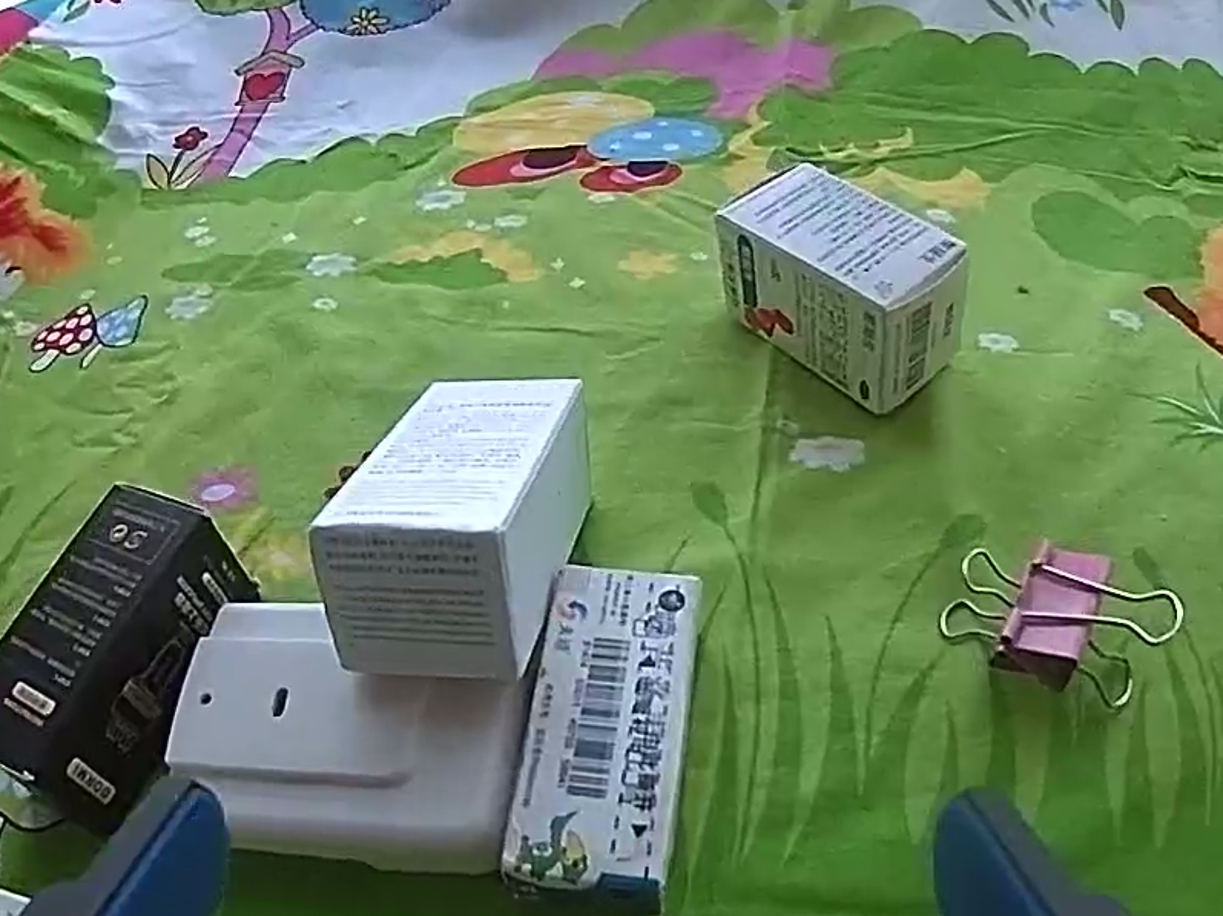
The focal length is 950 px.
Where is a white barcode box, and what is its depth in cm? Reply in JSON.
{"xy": [606, 728], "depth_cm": 19.0}
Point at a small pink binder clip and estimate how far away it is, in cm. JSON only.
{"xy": [1041, 616], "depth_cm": 19.4}
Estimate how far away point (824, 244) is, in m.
0.249
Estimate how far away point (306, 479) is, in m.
0.282
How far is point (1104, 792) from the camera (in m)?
0.186
